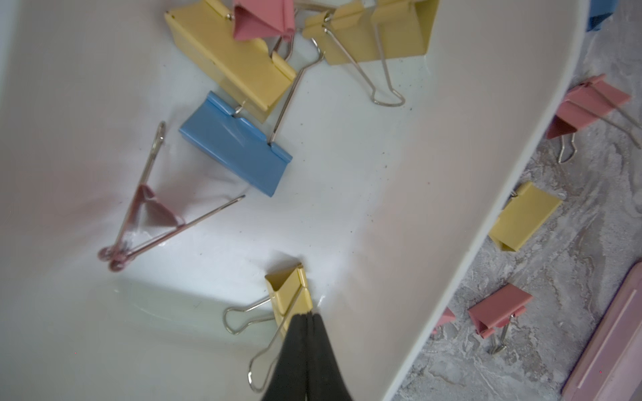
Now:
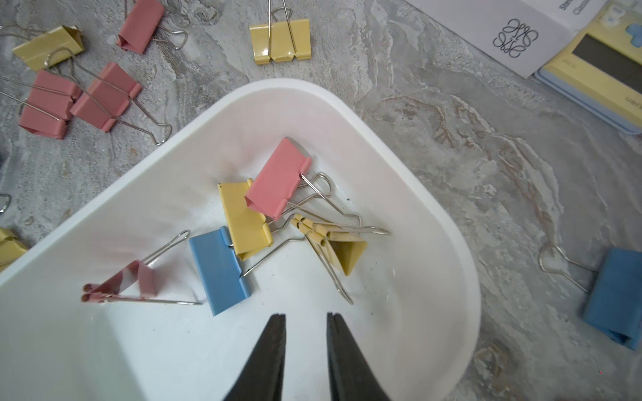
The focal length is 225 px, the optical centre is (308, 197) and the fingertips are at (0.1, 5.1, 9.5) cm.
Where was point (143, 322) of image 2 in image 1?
[184, 253]
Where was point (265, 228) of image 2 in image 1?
[276, 59]
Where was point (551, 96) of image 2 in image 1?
out of view
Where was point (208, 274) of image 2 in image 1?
[232, 156]
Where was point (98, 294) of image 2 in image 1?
[120, 257]
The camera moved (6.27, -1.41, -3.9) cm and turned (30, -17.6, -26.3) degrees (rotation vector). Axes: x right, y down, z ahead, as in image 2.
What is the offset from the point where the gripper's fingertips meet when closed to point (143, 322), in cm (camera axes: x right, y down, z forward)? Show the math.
Same point in image 1: (184, 253)
Lens distortion: small
With the camera's turn undone = (184, 253) rotated by (-30, 17.6, 26.3) degrees = (205, 328)
Disparity in x = 205 − 143 = 62 px
Pixels from centre = 205 − 308 = -103 px
Depth = (focal length × move right − pixels from centre × move ahead) ÷ disparity = (225 × 6.27 − (-103) × (-3.9)) ÷ 62 = (1410.75 − 401.7) ÷ 62 = 1009.05 ÷ 62 = 16.3 cm
Right of the camera ≈ -12.0 cm
Down from the camera ≈ 8.5 cm
Offset = (right, down, depth) − fingertips = (-12.0, 8.5, 16.3) − (0.1, 5.1, 9.5) = (-12.1, 3.4, 6.8) cm
Is that point where the fingertips would close? no
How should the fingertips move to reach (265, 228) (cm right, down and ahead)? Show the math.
Same point in image 1: (276, 59)
Lens distortion: small
With the camera's turn undone = (276, 59) rotated by (-30, 17.6, 26.3) degrees = (377, 201)
Disparity in x = 377 − 265 = 112 px
Pixels from centre = 377 − 308 = 69 px
Depth = (focal length × move right − pixels from centre × move ahead) ÷ disparity = (225 × 6.27 − 69 × (-3.9)) ÷ 112 = (1410.75 − (-269.1)) ÷ 112 = 1679.85 ÷ 112 = 15.0 cm
Right of the camera ≈ -2.9 cm
Down from the camera ≈ 1.9 cm
Offset = (right, down, depth) − fingertips = (-2.9, 1.9, 15.0) − (0.1, 5.1, 9.5) = (-3.0, -3.2, 5.5) cm
Is that point where the fingertips would close? no
